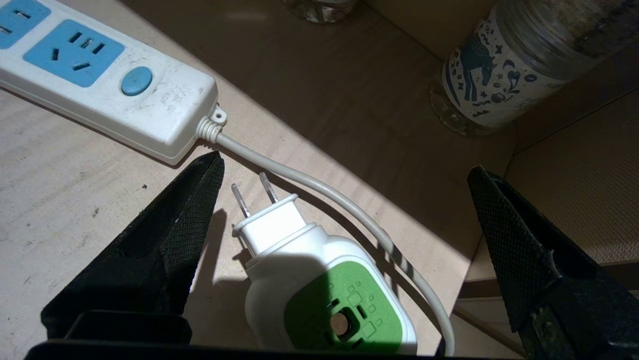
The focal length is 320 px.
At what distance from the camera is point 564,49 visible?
180 millimetres

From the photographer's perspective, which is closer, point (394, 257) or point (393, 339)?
point (393, 339)

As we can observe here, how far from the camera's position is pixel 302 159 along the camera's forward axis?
0.224 m

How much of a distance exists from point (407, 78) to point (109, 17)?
234mm

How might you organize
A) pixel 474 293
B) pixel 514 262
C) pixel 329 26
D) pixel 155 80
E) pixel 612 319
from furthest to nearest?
pixel 329 26 > pixel 474 293 > pixel 155 80 > pixel 514 262 > pixel 612 319

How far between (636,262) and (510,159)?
0.534 ft

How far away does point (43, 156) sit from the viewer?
18.1 centimetres

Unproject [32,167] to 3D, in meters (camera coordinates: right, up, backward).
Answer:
(-0.160, 0.007, -0.177)

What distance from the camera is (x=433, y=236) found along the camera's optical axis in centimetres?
22.8

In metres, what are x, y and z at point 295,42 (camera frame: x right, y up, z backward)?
(-0.019, 0.112, -0.262)

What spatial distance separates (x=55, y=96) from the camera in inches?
6.62

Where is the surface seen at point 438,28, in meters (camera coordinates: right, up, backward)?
(0.105, 0.133, -0.280)

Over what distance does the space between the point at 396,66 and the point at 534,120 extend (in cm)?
12.5

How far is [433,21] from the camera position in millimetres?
278

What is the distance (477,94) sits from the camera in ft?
0.746

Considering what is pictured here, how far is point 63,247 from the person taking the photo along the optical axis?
0.167 meters

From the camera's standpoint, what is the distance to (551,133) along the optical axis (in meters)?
0.247

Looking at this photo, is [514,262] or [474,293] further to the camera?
[474,293]

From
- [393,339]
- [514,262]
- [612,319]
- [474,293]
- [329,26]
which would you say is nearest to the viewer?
[612,319]

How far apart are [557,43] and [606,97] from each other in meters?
0.067

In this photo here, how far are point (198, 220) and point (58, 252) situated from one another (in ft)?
0.408

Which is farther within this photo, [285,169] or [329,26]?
[329,26]

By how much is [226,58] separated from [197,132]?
0.252 ft
